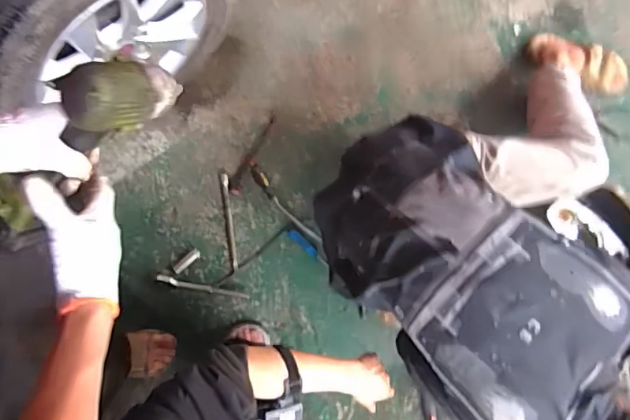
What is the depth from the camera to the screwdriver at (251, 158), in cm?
135.7
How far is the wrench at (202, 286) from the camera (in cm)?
125.9
